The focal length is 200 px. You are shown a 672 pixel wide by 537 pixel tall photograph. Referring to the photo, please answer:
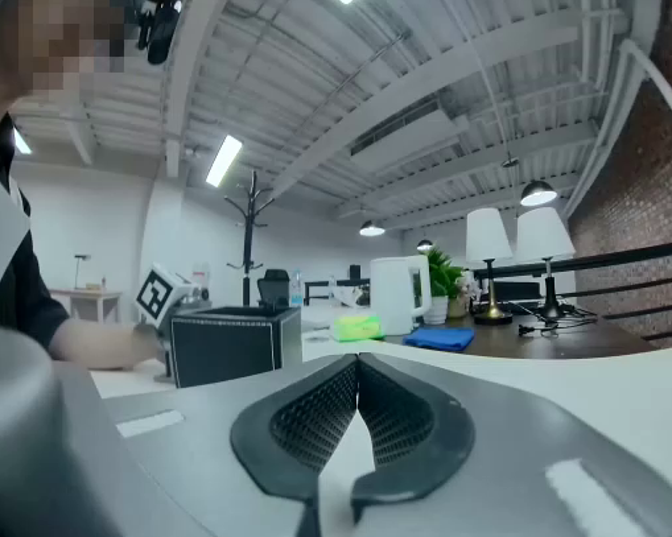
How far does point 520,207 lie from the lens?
11.874 feet

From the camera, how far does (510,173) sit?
10.077ft

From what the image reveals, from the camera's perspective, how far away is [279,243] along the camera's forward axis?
14.070 feet

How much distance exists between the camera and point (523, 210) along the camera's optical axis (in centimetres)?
357.3

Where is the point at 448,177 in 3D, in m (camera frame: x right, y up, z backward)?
(2.046, 1.678, -3.112)

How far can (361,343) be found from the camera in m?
0.47

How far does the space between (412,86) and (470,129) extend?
1.50m

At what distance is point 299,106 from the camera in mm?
2148

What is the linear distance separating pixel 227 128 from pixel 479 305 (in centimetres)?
365.8

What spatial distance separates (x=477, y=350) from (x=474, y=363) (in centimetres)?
9.3

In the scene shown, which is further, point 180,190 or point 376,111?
point 180,190

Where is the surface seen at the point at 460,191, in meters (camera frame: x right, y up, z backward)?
(2.931, 1.818, -4.007)

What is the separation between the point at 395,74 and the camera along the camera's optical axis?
1.60 m

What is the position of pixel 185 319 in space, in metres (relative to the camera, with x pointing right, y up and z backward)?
(-0.111, -0.038, -0.129)

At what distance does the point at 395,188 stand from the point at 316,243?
222.7cm

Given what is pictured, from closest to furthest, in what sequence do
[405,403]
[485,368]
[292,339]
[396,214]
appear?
[405,403]
[292,339]
[485,368]
[396,214]

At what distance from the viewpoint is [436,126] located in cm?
189.0

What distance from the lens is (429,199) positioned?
14.573 ft

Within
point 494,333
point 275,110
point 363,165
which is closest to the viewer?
point 494,333

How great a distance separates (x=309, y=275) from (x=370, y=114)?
11.272 ft

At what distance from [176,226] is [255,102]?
2454 millimetres

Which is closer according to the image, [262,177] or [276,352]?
[276,352]

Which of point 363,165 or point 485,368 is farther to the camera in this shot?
point 363,165
